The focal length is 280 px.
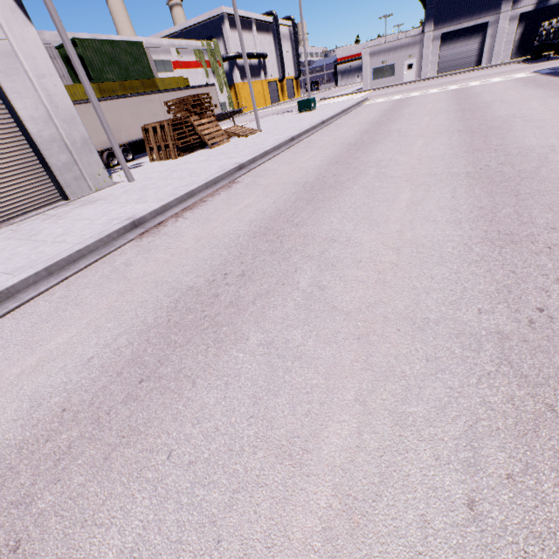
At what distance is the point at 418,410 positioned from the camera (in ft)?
6.95

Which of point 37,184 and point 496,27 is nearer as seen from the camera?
point 37,184

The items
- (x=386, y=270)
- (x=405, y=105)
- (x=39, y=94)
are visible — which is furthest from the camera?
(x=405, y=105)

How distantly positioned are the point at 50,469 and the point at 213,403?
4.46 ft

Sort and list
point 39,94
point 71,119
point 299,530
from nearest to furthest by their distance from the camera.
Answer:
point 299,530 → point 39,94 → point 71,119

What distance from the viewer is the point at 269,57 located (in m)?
63.2

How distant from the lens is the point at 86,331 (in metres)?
3.77

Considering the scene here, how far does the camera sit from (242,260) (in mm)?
4629

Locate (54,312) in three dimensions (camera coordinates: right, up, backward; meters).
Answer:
(-3.50, -0.51, -4.36)

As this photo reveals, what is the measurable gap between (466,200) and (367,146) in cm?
624

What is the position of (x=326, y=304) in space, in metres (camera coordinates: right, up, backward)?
(0.56, -0.30, -3.33)

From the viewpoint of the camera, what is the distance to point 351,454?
6.41 ft

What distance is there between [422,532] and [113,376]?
116 inches

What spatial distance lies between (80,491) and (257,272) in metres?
2.97

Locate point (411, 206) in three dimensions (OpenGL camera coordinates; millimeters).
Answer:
(2447, 1349, -5168)

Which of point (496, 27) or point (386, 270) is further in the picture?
point (496, 27)

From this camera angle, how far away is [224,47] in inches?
2039

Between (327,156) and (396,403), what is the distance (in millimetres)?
9427

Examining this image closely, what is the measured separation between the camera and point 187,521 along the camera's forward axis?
1.81 m

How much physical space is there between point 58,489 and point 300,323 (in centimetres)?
243

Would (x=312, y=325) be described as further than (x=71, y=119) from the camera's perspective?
No

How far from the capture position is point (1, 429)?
2.69 metres

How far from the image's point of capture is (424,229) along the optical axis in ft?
14.4
